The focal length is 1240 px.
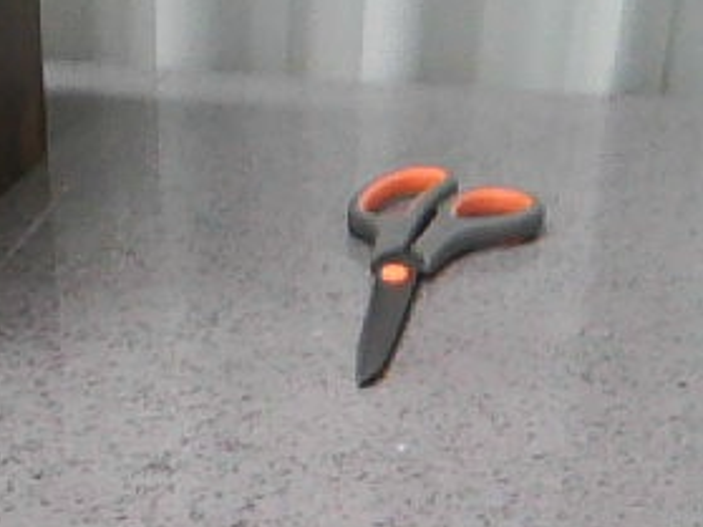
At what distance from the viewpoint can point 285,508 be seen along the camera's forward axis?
309mm

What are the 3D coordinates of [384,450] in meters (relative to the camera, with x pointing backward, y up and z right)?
(-0.340, -0.052, 0.009)

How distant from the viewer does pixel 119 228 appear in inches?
19.62

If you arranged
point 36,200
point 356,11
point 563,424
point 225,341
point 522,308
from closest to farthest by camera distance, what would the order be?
point 563,424
point 225,341
point 522,308
point 36,200
point 356,11

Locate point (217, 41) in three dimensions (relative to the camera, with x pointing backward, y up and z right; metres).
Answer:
(-0.772, 0.135, -0.082)

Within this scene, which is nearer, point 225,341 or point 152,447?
point 152,447

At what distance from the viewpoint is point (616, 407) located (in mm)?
373

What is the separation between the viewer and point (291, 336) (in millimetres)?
408

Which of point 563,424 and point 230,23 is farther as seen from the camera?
point 230,23

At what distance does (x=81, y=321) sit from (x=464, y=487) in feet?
0.497

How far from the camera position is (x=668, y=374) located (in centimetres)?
39.7

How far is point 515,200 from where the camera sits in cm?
52.4

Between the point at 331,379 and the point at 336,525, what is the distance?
3.24 inches

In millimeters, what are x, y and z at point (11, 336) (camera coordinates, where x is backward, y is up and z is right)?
(-395, -23, -109)

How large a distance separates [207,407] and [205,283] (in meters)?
0.098

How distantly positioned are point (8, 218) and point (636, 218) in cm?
26.6

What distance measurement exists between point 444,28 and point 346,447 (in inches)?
18.37

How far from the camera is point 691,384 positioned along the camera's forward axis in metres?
0.392

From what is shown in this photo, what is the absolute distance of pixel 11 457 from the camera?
32.4 centimetres

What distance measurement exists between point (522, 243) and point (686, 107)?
0.944 ft

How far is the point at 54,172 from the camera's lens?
22.12 inches

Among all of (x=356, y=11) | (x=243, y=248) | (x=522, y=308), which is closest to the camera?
(x=522, y=308)

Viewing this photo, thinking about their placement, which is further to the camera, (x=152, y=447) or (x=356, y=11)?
(x=356, y=11)
